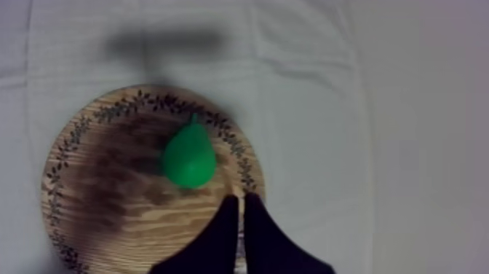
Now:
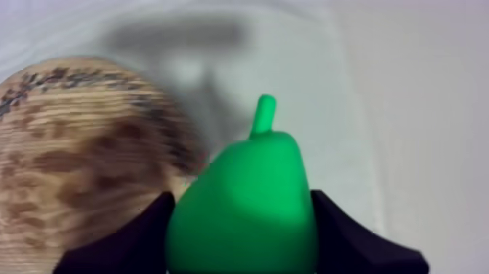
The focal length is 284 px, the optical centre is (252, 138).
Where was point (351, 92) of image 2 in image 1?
[366, 161]
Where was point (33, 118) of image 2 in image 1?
[140, 127]
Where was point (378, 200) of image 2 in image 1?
[367, 244]
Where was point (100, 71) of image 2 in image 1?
[204, 108]
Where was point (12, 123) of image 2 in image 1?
[119, 125]
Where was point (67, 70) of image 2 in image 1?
[178, 99]
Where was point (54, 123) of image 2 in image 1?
[157, 136]
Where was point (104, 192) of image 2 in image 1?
[183, 198]
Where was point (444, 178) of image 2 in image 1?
[420, 236]
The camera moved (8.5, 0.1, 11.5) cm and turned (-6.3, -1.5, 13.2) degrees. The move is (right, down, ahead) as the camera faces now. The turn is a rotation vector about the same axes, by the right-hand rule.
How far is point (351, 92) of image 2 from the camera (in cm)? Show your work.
Same point in image 1: (366, 161)
Lens distortion: too large to triangulate
Estimated depth ≈ 36.3 cm
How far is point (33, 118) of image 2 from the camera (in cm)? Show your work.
Same point in image 1: (140, 127)
Lens distortion: too large to triangulate
Estimated depth ≈ 22.3 cm
